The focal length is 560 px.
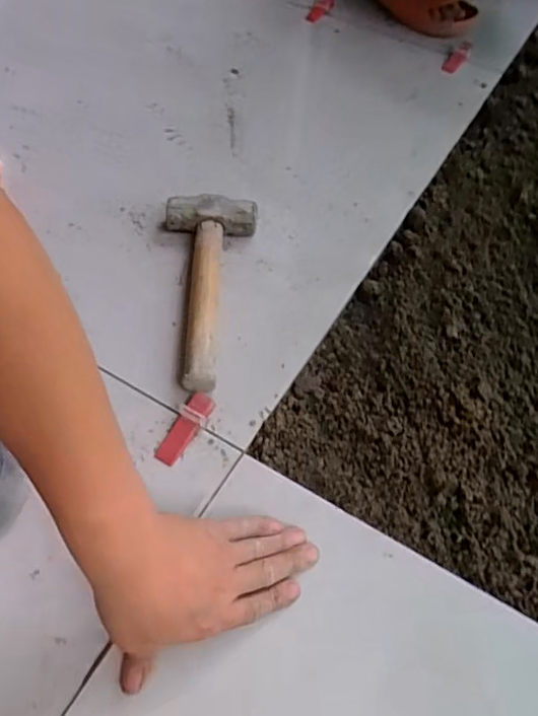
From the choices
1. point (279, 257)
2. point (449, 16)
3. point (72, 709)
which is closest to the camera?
point (72, 709)

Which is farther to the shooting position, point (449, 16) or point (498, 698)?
point (449, 16)

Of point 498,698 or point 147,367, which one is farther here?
point 147,367

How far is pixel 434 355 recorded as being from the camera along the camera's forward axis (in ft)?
1.920

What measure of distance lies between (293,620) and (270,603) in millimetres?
34

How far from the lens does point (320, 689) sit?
0.432m

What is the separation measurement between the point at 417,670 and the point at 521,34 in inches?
39.06

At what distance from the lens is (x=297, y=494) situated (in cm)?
49.8

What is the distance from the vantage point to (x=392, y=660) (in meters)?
0.438

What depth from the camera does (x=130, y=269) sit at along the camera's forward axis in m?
0.656

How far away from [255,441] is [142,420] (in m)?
0.109

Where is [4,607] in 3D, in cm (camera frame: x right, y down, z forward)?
(-21.0, 19.9, 44.9)

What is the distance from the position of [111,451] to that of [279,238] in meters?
0.415

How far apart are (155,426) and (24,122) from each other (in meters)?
0.511

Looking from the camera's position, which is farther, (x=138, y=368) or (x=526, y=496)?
(x=138, y=368)

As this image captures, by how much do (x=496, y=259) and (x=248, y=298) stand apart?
1.011 ft

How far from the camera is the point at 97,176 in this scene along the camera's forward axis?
73.6 centimetres

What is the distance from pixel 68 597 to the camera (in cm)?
44.9

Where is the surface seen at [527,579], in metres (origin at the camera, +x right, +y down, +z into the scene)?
(0.213, 0.183, 0.466)

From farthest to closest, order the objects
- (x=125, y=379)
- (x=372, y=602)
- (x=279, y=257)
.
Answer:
(x=279, y=257)
(x=125, y=379)
(x=372, y=602)

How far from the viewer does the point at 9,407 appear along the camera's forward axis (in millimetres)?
285

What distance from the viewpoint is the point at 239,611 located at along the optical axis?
0.411m

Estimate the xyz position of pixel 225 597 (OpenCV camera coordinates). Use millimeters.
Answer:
(-31, 171, 403)
